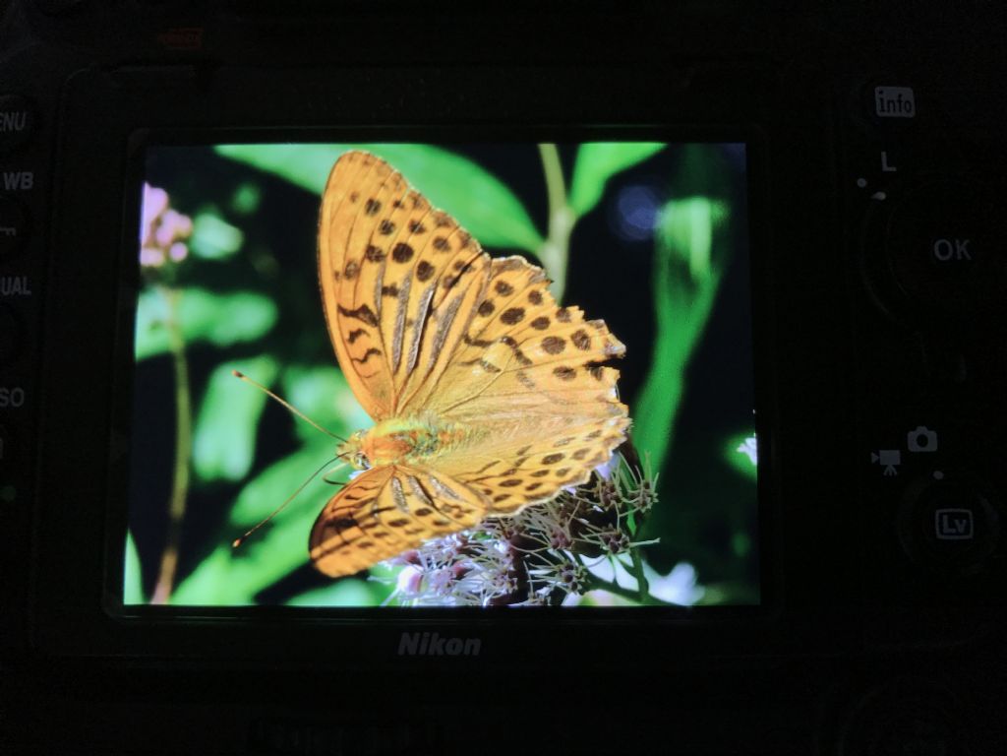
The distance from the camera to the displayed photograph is 13.6 centimetres.
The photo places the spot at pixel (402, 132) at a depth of 13.2 centimetres.
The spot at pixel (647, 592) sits 12.8 centimetres from the camera.
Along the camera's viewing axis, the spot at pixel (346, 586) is 12.8 centimetres out.
